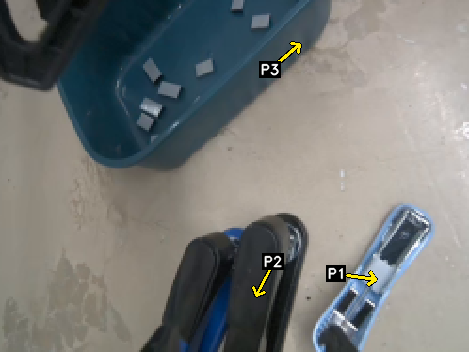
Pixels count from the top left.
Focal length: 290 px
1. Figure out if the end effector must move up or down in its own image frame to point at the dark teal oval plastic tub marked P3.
up
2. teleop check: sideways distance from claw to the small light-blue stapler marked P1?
8.6 cm to the right
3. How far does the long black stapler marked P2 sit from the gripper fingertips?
8.3 cm
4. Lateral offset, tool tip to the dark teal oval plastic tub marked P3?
4.5 cm to the right
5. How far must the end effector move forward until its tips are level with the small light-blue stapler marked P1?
8.1 cm
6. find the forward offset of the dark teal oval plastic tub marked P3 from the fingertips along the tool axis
19.4 cm
